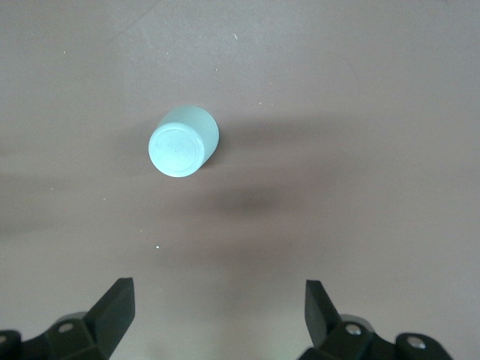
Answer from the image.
Input: Calculate the end-effector-frame translation, excluding approach, that aligns the gripper with the light blue cup. Report lengths in centimetres.
Output: You'd go 4.5 cm to the left and 8.5 cm up.
Input: distance camera the light blue cup
Report lengths in centimetres.
Output: Depth: 28.5 cm.
